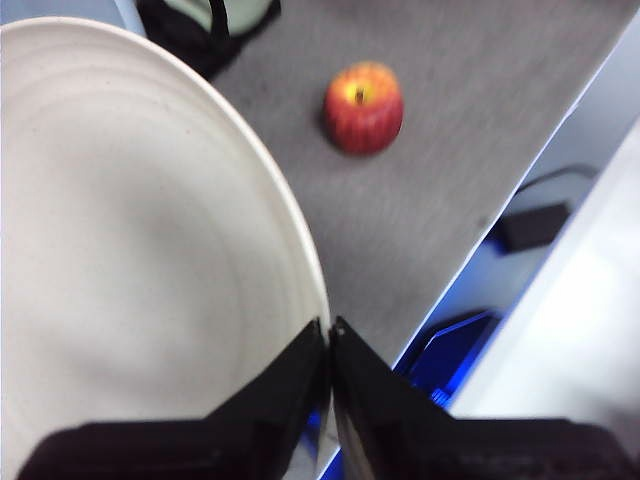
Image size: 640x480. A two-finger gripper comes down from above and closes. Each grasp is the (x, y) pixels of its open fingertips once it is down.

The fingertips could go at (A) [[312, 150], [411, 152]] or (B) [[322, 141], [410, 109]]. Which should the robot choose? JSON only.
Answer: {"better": "B", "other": "slips"}

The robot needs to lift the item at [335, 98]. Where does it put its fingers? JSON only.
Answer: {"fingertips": [[314, 118], [411, 119]]}

